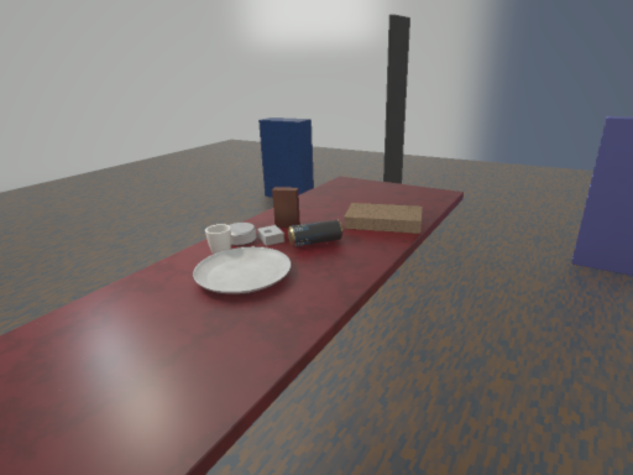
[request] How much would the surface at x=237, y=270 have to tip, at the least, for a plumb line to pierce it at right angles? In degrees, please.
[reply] 0°
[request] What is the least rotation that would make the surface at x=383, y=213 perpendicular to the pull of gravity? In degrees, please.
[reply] 1°
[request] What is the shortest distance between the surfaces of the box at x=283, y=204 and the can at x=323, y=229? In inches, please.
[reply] 3 inches
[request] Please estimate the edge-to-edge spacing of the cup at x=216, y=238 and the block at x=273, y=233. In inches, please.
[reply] 3 inches
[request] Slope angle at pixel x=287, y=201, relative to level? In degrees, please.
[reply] 90°
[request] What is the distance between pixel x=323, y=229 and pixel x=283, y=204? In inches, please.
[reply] 7 inches
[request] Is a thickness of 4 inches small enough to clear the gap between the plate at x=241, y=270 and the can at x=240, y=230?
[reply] no
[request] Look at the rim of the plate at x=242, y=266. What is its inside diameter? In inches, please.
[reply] 8 inches
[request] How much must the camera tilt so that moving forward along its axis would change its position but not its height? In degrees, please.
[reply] 23°
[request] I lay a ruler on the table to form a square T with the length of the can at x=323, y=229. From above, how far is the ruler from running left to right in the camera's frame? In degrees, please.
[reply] 73°
